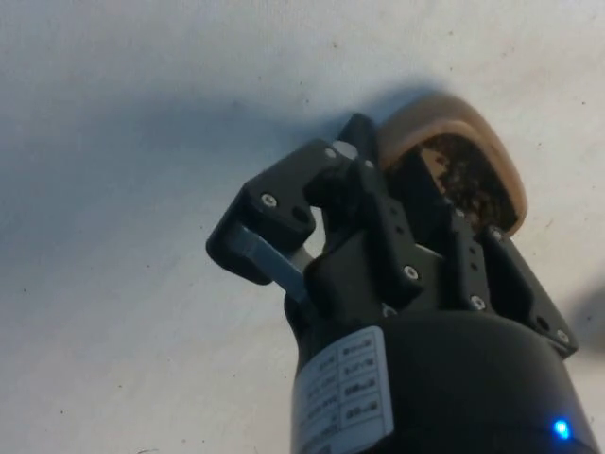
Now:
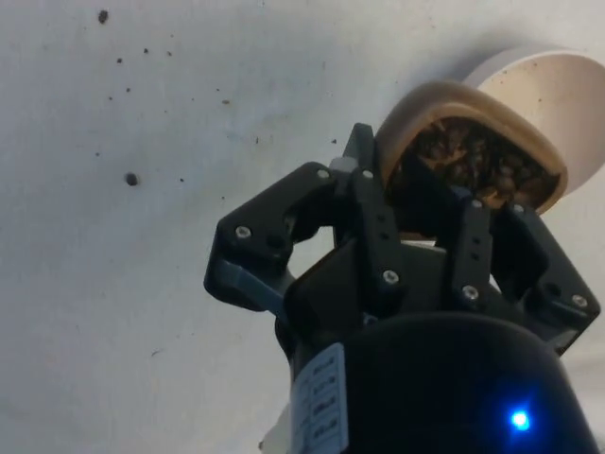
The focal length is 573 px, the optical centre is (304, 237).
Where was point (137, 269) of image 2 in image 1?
[184, 368]
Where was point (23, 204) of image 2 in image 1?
[77, 272]
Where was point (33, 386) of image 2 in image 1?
out of view
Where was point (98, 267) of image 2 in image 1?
[135, 358]
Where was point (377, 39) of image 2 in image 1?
out of view
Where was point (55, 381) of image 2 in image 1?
out of view
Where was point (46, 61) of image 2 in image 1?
[228, 122]
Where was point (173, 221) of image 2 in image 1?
[264, 331]
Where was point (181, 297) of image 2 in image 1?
[216, 404]
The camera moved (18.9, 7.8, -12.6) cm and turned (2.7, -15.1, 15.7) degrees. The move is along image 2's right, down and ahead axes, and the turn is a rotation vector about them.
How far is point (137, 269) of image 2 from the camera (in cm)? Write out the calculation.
In image 1: (184, 368)
Lens distortion: small
With the camera's turn undone = (184, 368) rotated by (-2.7, 15.1, -15.7) degrees = (378, 402)
Disparity in x = 378 - 137 = 241 px
Pixels from centre = 378 - 304 = 74 px
Depth = (focal length * move right - pixels from centre * move ahead) / disparity = (573 * 18.9 - 74 * (-12.6)) / 241 = (10829.7 - (-932.4)) / 241 = 11762.1 / 241 = 48.8 cm
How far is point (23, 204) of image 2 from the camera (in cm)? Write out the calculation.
In image 1: (77, 272)
Lens distortion: small
With the camera's turn undone = (77, 272) rotated by (-2.7, 15.1, -15.7) degrees = (256, 333)
Disparity in x = 256 - 23 = 233 px
Pixels from centre = 256 - 304 = -48 px
Depth = (focal length * move right - pixels from centre * move ahead) / disparity = (573 * 18.9 - (-48) * (-12.6)) / 233 = (10829.7 - 604.8) / 233 = 10224.9 / 233 = 43.9 cm
